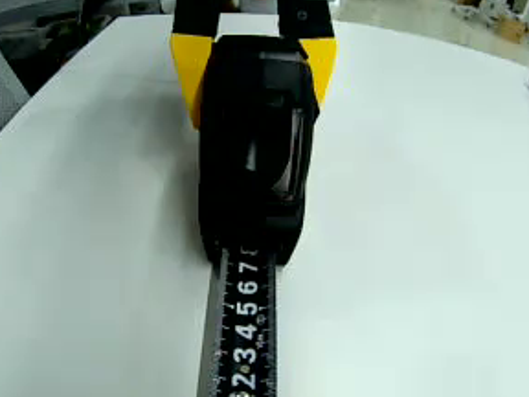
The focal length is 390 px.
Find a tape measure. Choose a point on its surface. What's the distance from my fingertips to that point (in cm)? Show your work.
Where the fingertips would meet: pixel (254, 394), depth: about 12.5 cm
Tape measure: pixel (243, 383), depth: about 12.5 cm
Forward = object depth - fingertip depth = 12.5 - 12.5 = 0.0 cm
Right of the fingertips: about -0.4 cm
Down from the fingertips: about -0.5 cm
Distance = sqrt(forward^2 + right^2 + down^2) = sqrt(0.0^2 + (-0.4)^2 + (-0.5)^2) = 0.6 cm
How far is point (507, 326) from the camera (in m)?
0.157
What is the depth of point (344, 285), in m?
0.173
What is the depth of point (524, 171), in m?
0.248
